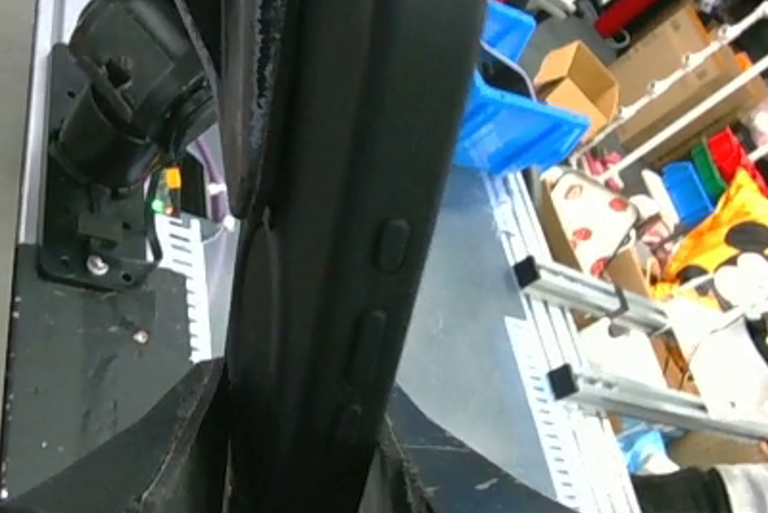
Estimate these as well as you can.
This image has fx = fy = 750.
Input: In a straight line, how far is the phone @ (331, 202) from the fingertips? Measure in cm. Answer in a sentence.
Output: Distance from the claw tips to the phone @ (331, 202) is estimated at 7.1 centimetres.
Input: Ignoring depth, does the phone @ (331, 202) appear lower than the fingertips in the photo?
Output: No.
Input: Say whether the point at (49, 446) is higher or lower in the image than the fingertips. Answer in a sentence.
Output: In the image, the point at (49, 446) appears lower than the fingertips.
